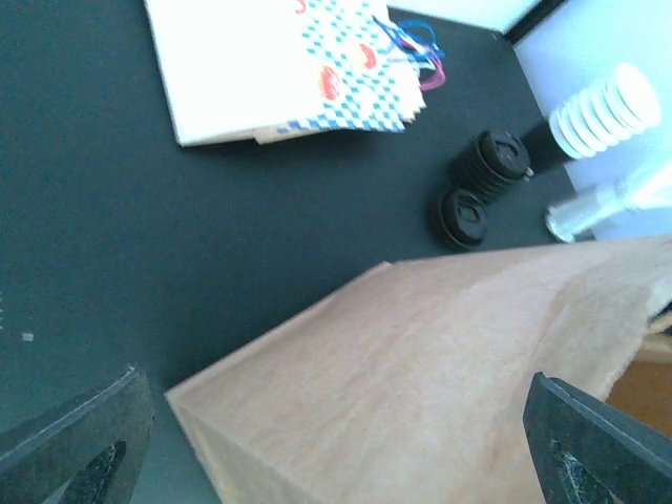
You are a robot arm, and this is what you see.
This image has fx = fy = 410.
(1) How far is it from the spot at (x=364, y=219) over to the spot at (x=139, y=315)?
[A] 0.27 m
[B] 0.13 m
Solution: A
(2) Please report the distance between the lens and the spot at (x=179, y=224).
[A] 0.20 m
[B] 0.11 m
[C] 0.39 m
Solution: C
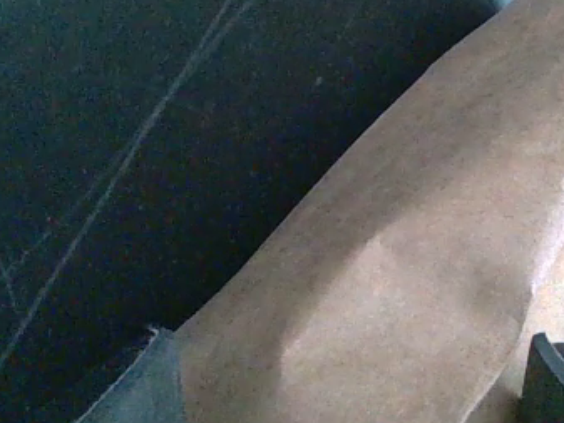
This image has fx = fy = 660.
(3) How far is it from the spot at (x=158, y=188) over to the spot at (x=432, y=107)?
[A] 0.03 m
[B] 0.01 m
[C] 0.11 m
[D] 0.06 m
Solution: D
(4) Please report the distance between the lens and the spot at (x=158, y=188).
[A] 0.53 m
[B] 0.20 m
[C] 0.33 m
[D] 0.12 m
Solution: D
